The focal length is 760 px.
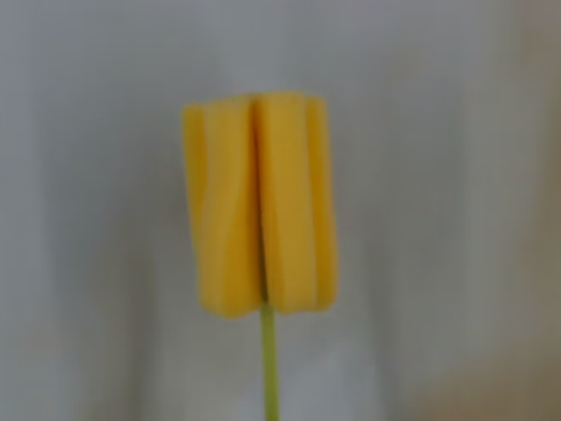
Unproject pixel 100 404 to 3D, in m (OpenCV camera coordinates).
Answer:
(-0.073, 0.079, 0.307)

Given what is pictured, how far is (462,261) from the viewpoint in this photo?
1.036 feet

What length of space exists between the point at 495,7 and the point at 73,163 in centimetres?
17.5

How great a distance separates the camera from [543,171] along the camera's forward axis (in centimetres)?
31.5

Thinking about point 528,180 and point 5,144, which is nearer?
point 5,144

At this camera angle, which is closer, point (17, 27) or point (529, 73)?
point (17, 27)

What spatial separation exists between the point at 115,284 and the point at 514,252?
6.46 inches

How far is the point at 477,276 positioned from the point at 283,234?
18.8 centimetres

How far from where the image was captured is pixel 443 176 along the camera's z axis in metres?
0.311

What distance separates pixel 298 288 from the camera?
149mm

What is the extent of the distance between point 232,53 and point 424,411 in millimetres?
169

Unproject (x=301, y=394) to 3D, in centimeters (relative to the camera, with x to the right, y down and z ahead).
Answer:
(0.9, 7.7, 31.5)

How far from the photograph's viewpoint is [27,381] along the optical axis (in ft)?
0.992

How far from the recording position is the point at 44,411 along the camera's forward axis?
0.304 m

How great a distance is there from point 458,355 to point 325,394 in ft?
0.194

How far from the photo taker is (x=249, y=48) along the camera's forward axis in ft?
0.974

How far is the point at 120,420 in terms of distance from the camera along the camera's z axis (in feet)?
1.012

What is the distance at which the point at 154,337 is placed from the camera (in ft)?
1.003

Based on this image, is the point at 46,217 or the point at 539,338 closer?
the point at 46,217

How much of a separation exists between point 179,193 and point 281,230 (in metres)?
0.156

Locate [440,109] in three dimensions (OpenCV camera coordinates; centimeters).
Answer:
(6.4, -4.0, 30.8)
